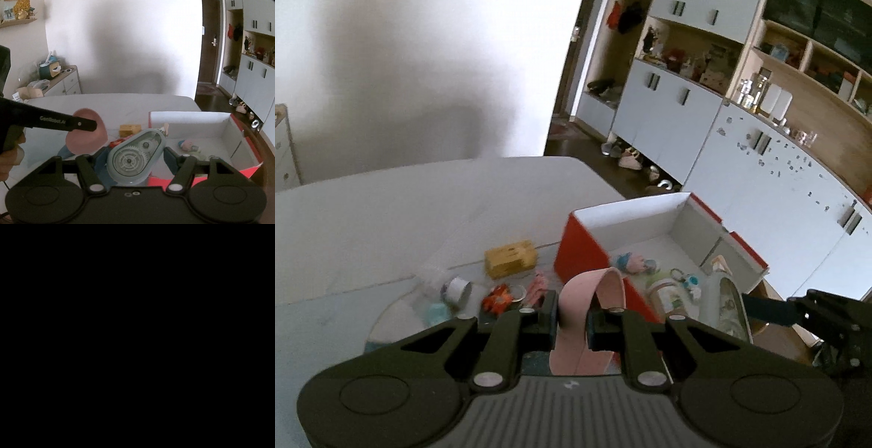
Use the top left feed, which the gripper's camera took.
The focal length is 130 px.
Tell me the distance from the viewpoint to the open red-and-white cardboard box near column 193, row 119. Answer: 362 mm
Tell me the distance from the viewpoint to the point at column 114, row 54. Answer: 1124 mm
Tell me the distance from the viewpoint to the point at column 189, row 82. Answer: 1270 mm
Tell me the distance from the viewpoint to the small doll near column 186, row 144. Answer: 341 mm
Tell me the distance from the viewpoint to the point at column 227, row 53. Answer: 2048 mm
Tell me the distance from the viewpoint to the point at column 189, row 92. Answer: 1330 mm
